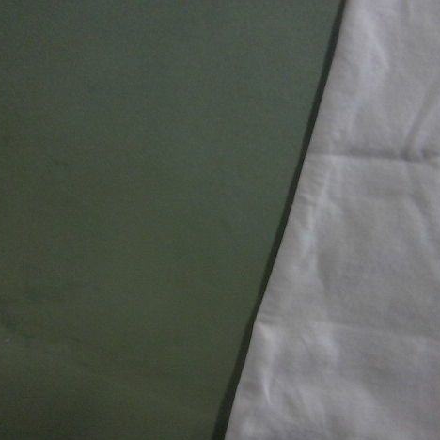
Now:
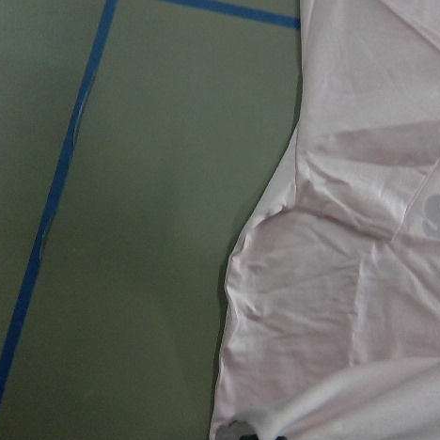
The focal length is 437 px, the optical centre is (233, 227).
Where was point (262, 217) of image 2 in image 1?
out of view
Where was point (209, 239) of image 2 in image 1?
out of view
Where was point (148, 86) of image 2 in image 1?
out of view
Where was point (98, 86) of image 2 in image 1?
out of view
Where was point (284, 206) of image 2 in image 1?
out of view
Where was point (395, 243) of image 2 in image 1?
out of view
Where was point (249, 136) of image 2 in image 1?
out of view
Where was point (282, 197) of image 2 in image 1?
out of view
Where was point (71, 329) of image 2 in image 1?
out of view
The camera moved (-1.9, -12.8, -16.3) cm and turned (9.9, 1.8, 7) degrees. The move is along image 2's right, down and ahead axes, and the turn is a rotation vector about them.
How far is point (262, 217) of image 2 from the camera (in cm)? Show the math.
In image 1: out of view, so can't triangulate
Estimated depth: about 34.0 cm
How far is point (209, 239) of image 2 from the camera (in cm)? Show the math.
In image 1: out of view, so can't triangulate
Estimated depth: about 33.8 cm
